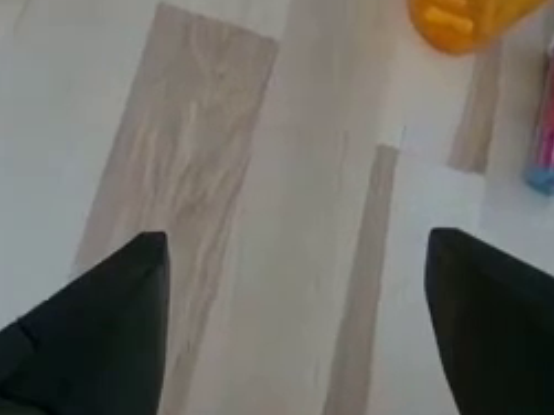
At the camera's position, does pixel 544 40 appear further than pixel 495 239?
Yes

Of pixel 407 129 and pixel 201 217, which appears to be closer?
pixel 201 217

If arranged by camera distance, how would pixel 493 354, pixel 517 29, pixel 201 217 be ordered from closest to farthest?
pixel 493 354
pixel 201 217
pixel 517 29

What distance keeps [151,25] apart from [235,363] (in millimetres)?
120

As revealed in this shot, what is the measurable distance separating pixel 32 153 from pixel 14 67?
0.101 feet

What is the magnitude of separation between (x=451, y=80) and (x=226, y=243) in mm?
110

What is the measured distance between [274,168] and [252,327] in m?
0.055

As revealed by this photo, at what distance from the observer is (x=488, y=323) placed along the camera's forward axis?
3.44 inches

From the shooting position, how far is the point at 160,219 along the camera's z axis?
238mm

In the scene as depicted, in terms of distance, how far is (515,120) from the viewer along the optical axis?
282 mm

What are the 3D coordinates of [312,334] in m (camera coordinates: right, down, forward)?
(0.011, 0.042, 0.245)

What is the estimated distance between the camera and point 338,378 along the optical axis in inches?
9.61

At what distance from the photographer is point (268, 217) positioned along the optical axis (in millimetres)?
248

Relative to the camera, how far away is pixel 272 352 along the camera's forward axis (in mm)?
240

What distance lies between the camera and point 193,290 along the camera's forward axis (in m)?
0.236

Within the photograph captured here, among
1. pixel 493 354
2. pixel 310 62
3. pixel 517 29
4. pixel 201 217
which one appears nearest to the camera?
pixel 493 354

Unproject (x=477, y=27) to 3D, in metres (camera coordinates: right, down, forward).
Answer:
(0.073, -0.066, 0.260)

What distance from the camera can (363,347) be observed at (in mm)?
249

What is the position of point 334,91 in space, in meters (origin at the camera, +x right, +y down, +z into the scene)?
(0.021, -0.043, 0.263)

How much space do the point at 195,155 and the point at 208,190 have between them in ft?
0.043

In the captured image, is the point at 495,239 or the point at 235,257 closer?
the point at 235,257

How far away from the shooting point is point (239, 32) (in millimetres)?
258

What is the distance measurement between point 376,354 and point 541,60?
0.451 ft
